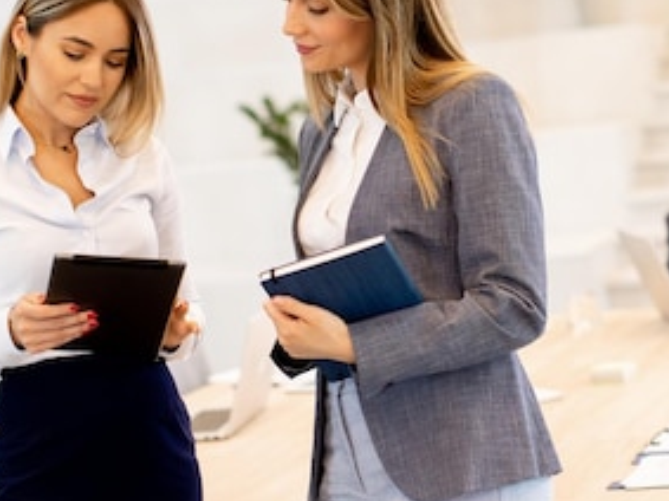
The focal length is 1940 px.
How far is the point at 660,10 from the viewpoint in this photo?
36.8 feet

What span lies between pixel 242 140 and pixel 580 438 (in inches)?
277

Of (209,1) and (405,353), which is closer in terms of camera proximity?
(405,353)

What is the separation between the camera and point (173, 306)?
288 cm

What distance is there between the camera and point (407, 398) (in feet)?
8.32

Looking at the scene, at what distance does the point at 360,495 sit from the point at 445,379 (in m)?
0.21

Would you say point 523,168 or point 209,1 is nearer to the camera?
point 523,168

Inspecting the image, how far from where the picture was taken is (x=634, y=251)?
5.16m

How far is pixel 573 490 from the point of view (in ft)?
10.8

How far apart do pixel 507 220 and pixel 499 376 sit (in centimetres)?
22

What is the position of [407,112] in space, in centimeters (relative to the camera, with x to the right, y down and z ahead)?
(10, -18, 253)

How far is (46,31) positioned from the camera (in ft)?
9.53

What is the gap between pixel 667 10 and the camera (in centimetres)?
1120

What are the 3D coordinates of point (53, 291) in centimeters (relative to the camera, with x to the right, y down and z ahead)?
(-40, 6, 278)

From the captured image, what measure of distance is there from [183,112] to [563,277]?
3105 mm

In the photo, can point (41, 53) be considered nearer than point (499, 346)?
No

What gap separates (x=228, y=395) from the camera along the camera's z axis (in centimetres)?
478

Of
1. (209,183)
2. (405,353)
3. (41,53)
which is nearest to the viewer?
(405,353)

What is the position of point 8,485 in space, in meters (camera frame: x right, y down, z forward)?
(-0.47, 0.34, 2.85)

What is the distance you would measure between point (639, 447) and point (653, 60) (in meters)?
7.28

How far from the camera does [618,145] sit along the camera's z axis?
9.43 m

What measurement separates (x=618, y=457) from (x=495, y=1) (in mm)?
7771

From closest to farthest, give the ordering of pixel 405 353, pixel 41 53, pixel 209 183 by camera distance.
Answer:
pixel 405 353 → pixel 41 53 → pixel 209 183
